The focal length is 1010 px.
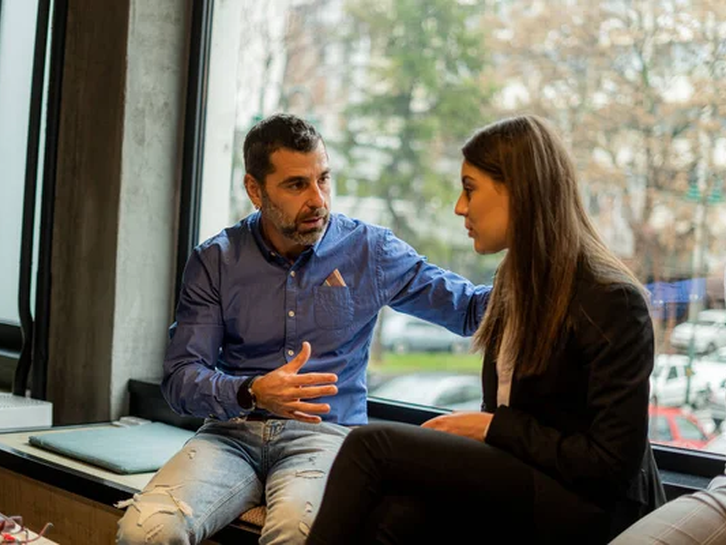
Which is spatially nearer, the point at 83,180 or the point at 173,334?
the point at 173,334

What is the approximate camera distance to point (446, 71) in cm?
329

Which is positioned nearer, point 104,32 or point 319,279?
point 319,279

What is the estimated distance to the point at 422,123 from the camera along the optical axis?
11.2ft

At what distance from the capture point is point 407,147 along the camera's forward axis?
137 inches

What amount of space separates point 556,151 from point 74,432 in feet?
6.83

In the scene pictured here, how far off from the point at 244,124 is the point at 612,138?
168cm

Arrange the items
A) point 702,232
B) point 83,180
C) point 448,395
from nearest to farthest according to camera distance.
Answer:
point 702,232, point 448,395, point 83,180

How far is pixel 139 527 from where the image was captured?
7.33ft

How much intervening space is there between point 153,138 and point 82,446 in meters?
1.18

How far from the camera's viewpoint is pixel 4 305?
188 inches

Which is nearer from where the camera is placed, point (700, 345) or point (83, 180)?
point (700, 345)

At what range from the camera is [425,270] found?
9.10ft

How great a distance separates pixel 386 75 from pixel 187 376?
58.9 inches

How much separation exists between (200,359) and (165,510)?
1.53ft

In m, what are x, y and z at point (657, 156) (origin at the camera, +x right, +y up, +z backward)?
(0.76, 0.30, -2.61)

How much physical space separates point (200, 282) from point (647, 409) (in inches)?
50.9

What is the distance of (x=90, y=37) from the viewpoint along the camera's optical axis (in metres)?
3.78

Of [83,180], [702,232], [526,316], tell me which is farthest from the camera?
[83,180]

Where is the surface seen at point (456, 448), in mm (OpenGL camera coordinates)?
(172, -323, -1857)

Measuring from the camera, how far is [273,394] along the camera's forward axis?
7.55 ft

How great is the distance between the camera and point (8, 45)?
4.77 meters

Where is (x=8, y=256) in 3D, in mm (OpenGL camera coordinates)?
(-1680, 74, -4790)
